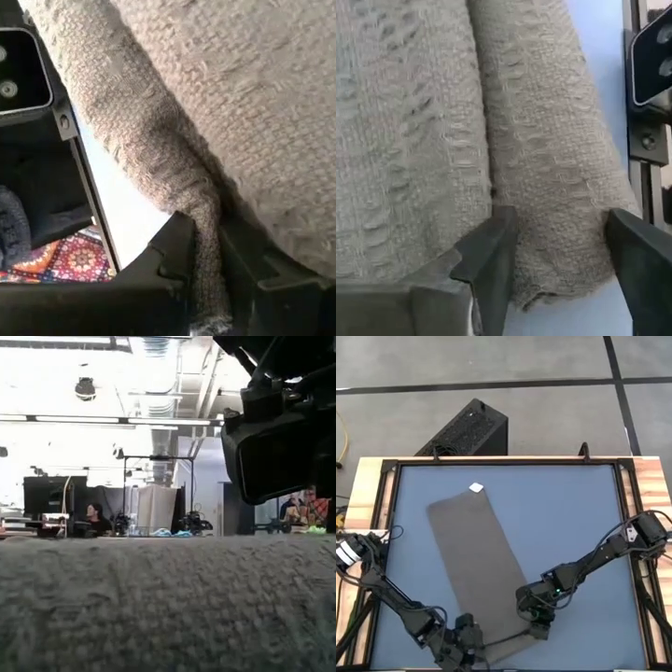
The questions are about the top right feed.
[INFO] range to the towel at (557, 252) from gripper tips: 1 centimetre
